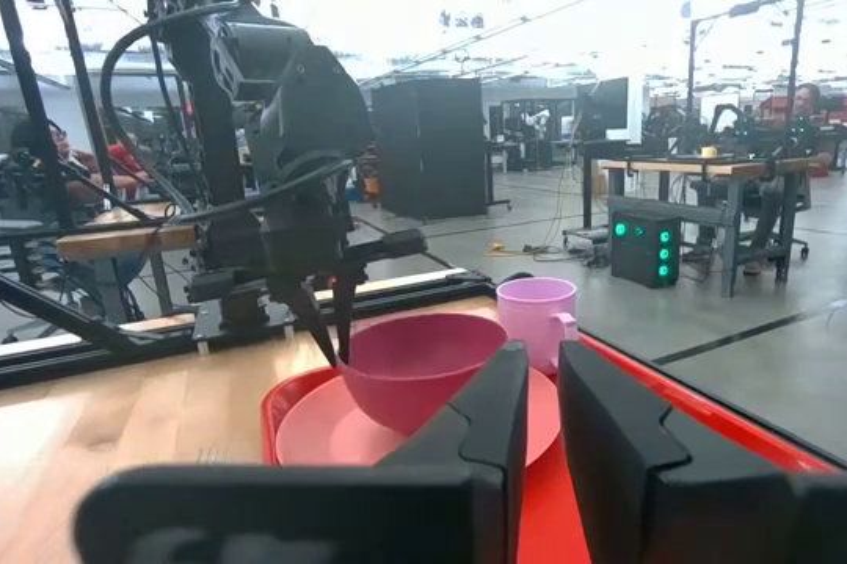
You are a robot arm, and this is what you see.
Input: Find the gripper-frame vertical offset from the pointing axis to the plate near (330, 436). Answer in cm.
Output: The TCP, moving up or down in the gripper frame to center on the plate near (330, 436), needs to go 23.3 cm down.
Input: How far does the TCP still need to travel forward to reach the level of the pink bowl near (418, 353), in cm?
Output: Counting only the direction the gripper points, the pink bowl near (418, 353) is ahead of the jaw tips by 35.0 cm.
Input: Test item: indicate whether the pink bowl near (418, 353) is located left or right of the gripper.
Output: In the photo, the pink bowl near (418, 353) is found to the left of the gripper.
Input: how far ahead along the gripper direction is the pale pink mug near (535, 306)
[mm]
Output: The approach-axis offset between the TCP and the pale pink mug near (535, 306) is 384 mm.
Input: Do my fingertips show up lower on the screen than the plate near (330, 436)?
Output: No.
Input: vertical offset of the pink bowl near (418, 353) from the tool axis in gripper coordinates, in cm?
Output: In gripper coordinates, the vertical correction needed to align with the pink bowl near (418, 353) is 19.0 cm down.
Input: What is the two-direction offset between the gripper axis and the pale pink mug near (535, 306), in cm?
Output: The sideways and vertical offset from the gripper's axis to the pale pink mug near (535, 306) is 3.1 cm to the right and 15.3 cm down.
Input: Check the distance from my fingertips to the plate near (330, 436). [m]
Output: The gap from the gripper tips to the plate near (330, 436) is around 0.393 m.
